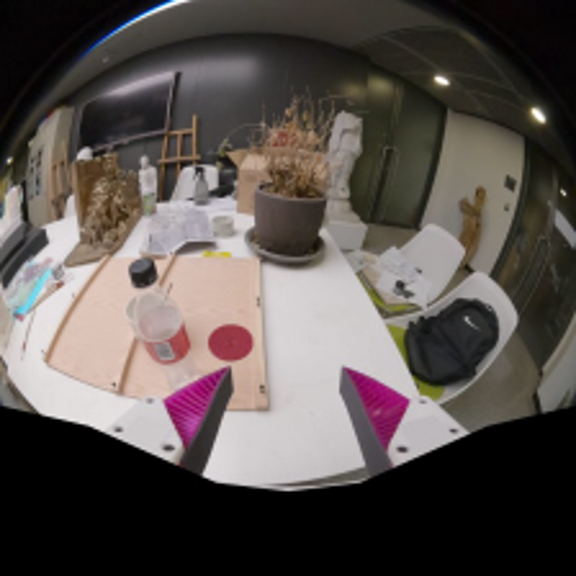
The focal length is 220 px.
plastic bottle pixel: (158,315)
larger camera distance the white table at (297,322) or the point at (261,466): the white table at (297,322)
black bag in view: true
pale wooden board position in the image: (104,322)
